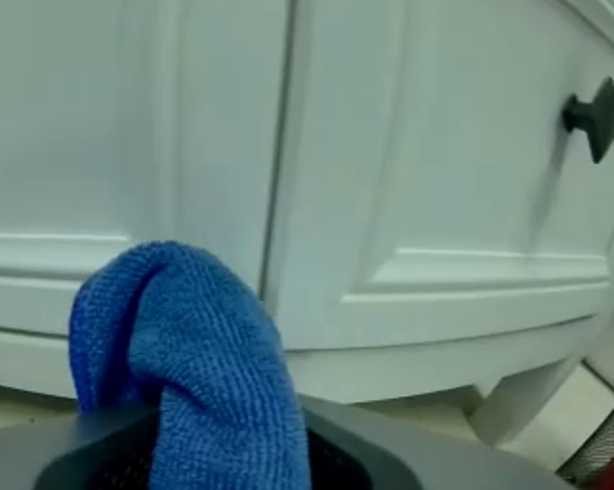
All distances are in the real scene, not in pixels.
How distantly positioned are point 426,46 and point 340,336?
0.424ft

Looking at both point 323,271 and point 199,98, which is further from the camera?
point 323,271

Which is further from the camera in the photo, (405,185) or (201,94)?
(405,185)

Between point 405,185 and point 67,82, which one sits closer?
point 67,82

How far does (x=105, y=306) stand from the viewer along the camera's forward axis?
68 mm

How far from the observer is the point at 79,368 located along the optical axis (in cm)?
6.6

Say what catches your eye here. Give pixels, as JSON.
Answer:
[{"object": "cloth", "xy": [197, 399]}]

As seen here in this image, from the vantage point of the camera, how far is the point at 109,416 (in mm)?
62

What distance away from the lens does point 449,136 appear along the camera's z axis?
0.377ft

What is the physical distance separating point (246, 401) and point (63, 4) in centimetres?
13.9

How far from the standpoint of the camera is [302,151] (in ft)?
0.33

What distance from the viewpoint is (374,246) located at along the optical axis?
12.7 cm

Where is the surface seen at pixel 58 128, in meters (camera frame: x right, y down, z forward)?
(-0.090, -0.046, 0.078)

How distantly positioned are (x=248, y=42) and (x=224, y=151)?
37 millimetres

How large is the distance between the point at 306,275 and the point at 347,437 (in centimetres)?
6.6

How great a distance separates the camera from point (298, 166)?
0.333ft

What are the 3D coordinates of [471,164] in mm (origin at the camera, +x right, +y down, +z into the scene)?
(74, -35, 124)

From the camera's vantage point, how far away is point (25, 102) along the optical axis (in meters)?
0.07
